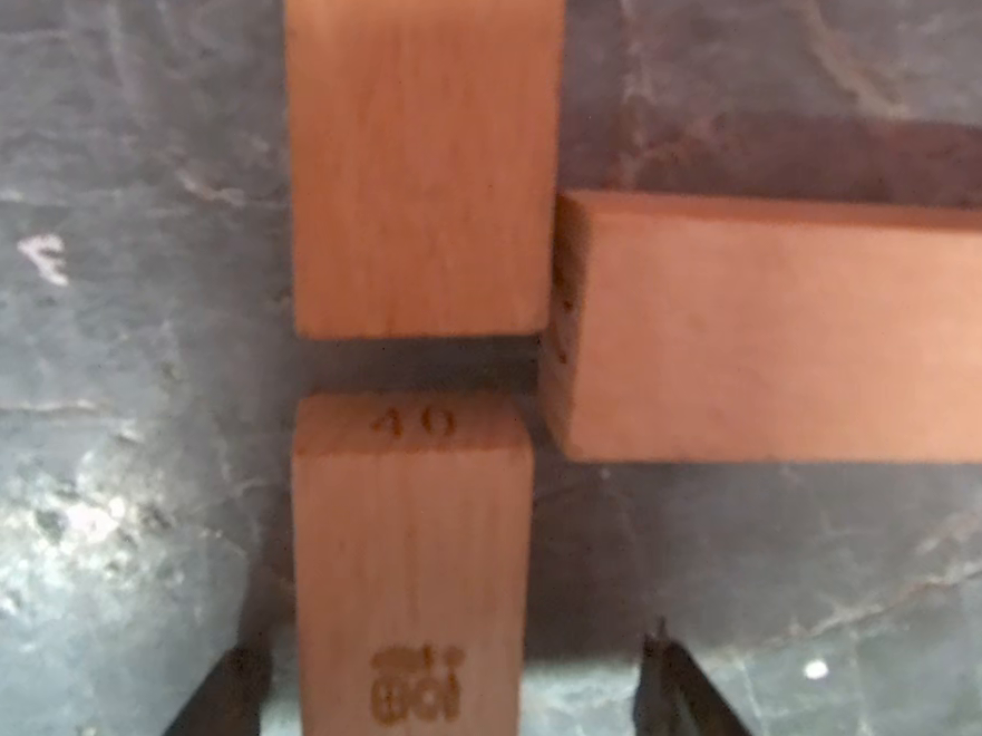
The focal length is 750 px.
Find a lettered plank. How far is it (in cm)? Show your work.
Pixel: (408, 466)
Edges: (301, 672), (519, 672)
Span in pixels = 519 − 301 = 218 px
Physical span ≈ 2.4 cm
Distance = focal length × physical span ÷ span in pixels = 750 × 2.4 ÷ 218 = 8.3 cm
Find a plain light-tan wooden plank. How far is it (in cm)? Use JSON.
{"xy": [758, 327], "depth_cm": 7.7}
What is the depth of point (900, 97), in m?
0.087
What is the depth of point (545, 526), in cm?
9.7
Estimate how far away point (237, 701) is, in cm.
8.5
